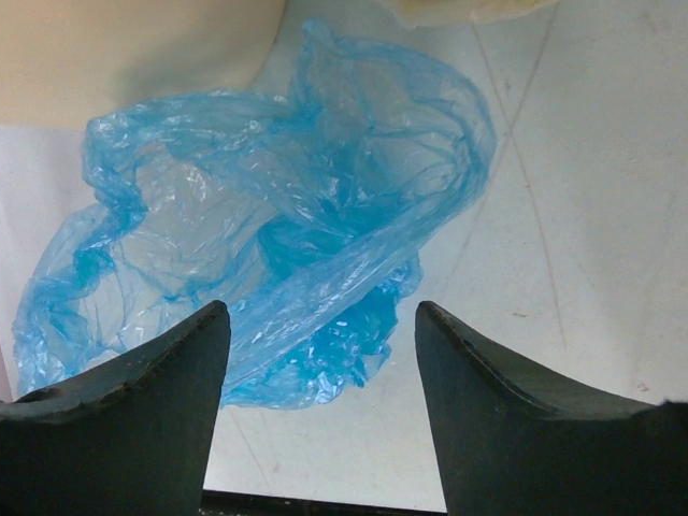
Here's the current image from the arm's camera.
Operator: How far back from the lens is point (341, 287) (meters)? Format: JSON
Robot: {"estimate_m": 0.192}
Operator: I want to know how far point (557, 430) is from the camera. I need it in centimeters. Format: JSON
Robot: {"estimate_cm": 6.3}
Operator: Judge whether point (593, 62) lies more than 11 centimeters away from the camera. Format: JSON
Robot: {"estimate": true}
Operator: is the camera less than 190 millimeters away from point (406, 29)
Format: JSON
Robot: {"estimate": false}
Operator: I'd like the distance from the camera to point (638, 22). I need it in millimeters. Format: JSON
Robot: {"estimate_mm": 207}
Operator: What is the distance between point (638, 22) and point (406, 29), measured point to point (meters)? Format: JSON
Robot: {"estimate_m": 0.110}
